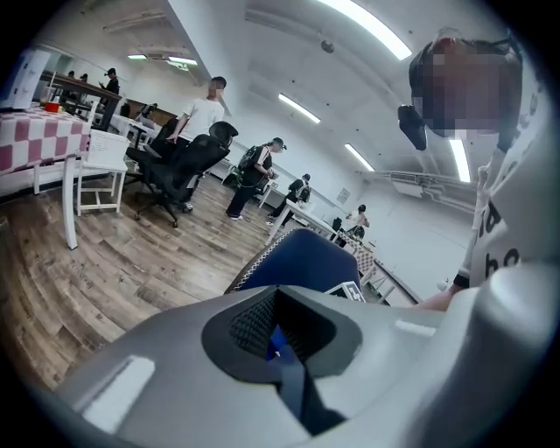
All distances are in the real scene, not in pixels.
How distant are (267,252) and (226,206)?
2575mm

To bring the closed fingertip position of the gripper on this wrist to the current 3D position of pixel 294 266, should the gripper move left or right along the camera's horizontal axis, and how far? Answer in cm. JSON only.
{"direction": "right", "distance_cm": 3.9}

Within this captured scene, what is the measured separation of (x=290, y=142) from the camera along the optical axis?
166.91 inches

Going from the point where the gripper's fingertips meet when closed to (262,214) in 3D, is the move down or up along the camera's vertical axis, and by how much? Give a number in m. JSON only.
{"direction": "up", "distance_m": 0.228}

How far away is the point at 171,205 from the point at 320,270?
6.364ft

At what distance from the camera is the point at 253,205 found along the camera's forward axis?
12.920 feet

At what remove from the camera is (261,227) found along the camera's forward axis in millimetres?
2657

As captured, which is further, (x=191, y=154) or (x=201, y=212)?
(x=201, y=212)

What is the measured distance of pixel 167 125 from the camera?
1.41m

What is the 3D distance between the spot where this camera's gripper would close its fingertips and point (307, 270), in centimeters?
24.5

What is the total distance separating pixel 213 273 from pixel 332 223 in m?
5.38

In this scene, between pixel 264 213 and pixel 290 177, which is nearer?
pixel 264 213

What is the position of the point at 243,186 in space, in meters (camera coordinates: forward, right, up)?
(2.107, -0.527, 0.570)

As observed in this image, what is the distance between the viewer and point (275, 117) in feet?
12.69

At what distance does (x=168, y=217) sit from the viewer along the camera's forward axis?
1.28m

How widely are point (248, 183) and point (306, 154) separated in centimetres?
336.8

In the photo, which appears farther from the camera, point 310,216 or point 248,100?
point 248,100

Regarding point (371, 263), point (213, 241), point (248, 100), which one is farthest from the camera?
point (248, 100)

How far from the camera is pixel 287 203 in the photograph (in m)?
1.91

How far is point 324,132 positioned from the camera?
12.712ft

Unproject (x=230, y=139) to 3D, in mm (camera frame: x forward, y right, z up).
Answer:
(1027, -398, 724)

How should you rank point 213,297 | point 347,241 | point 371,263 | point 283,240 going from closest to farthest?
point 283,240 → point 213,297 → point 371,263 → point 347,241

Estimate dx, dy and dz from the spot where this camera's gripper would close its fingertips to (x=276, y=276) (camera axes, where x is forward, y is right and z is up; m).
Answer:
(0.186, -0.005, -0.075)

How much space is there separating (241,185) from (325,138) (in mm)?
3943

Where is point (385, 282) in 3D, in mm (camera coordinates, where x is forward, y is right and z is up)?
(2676, 2859, -1591)

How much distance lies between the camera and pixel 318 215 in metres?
5.35

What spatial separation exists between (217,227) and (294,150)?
3.99 metres
